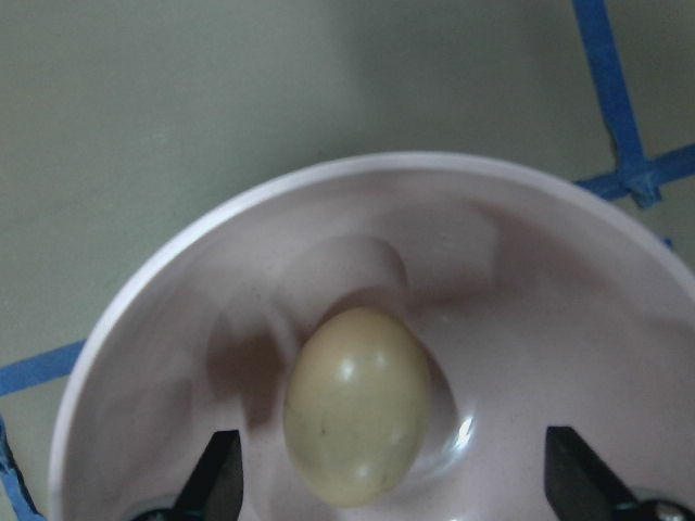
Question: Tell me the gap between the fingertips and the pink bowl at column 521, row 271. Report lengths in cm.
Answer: 6.9 cm

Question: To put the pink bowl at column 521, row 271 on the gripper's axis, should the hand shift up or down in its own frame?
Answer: up

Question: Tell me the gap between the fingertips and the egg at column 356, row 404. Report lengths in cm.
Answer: 3.0 cm

